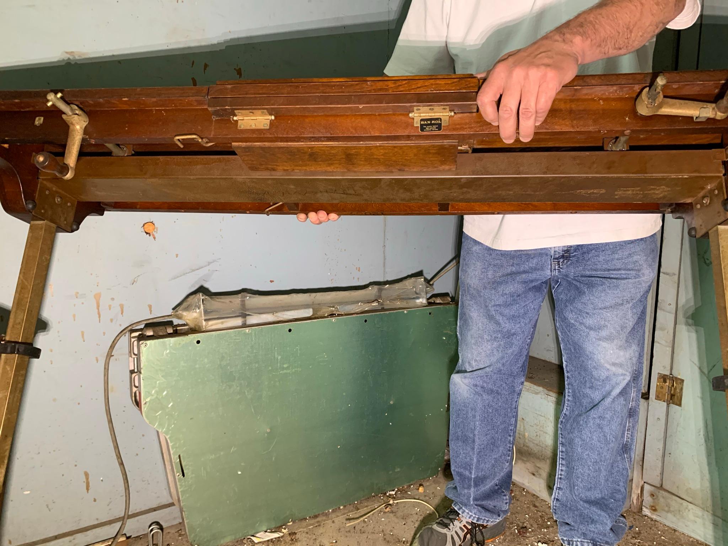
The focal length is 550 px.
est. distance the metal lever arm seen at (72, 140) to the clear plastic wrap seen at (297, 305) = 2.7 ft
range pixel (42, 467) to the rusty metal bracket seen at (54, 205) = 2.4 ft
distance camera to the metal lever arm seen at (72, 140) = 2.8 ft
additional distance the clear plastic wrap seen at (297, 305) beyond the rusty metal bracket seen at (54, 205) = 2.0 ft
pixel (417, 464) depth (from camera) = 5.7 ft
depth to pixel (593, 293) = 3.9 ft
